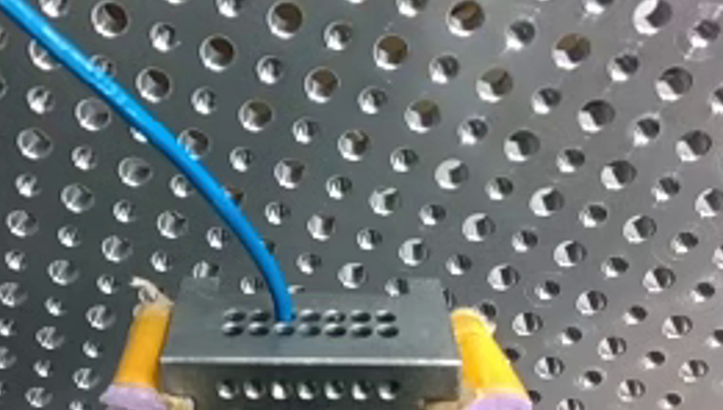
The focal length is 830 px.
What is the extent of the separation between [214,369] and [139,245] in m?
0.144

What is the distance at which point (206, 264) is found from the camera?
0.836ft

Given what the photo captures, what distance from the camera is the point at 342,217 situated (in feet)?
0.794

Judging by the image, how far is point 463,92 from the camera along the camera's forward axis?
22.2 cm

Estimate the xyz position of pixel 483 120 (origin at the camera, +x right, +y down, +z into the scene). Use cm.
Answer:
(3.3, -2.3, 22.7)

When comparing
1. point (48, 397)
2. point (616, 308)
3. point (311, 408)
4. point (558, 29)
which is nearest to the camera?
point (311, 408)

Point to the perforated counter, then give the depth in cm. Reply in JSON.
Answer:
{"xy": [610, 134], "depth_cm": 22.9}

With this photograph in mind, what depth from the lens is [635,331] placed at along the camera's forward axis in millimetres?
266

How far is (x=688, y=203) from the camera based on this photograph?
24.2 cm

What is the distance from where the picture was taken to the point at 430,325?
0.392 feet

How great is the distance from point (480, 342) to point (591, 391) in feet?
0.545

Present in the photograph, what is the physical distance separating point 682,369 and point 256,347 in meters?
0.205

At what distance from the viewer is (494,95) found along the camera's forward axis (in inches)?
8.83

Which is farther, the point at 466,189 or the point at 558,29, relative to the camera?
the point at 466,189

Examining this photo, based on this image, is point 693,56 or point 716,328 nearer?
point 693,56

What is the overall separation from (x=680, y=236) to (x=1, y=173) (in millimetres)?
197

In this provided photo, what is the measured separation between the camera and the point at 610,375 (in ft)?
0.906

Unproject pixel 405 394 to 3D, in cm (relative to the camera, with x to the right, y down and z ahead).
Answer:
(0.6, 2.6, 11.5)
